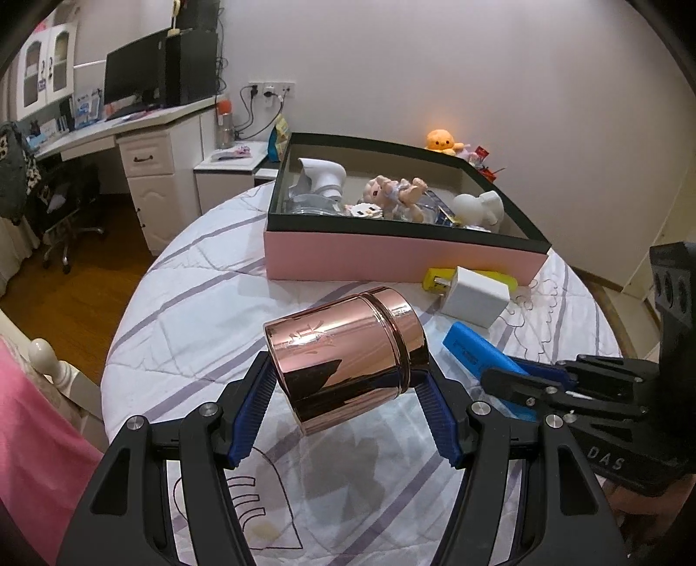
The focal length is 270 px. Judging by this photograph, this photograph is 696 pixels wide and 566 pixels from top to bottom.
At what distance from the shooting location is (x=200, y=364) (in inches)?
5.73

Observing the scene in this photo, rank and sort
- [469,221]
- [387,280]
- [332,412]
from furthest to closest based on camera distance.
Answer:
[469,221], [387,280], [332,412]

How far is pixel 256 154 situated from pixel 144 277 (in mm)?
1118

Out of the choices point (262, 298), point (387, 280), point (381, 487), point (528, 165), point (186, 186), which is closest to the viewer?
point (381, 487)

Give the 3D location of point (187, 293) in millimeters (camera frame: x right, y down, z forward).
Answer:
(-117, 6, 181)

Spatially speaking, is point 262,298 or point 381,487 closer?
point 381,487

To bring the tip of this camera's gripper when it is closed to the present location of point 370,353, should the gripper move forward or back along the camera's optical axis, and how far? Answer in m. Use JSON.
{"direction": "back", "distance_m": 0.048}

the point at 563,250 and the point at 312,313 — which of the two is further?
the point at 563,250

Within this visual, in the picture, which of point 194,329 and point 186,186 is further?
point 186,186

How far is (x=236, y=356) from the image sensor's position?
15.5cm

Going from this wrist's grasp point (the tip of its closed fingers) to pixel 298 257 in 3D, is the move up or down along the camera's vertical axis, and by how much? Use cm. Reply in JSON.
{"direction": "up", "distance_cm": 5.6}

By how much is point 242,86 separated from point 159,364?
1.44m

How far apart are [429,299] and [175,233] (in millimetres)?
1239

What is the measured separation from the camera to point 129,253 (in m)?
1.15

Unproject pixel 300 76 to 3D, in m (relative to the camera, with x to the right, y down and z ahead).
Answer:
(-0.200, -1.019, 1.003)

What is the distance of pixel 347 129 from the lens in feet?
3.92

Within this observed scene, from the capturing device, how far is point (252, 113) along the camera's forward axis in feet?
3.70

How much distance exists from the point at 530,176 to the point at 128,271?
7.655 ft

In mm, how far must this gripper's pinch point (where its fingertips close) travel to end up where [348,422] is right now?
42

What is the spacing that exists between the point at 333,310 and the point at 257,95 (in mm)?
1432

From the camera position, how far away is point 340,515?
9.8 centimetres

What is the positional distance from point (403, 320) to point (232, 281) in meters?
0.15

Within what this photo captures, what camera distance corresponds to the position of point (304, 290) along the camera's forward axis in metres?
0.20

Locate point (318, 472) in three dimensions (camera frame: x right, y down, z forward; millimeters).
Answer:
(-12, 96, 114)

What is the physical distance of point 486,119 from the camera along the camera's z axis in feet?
3.47

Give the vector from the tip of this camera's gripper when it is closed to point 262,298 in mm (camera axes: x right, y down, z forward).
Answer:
(-58, -25, 61)

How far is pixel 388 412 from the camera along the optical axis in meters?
0.14
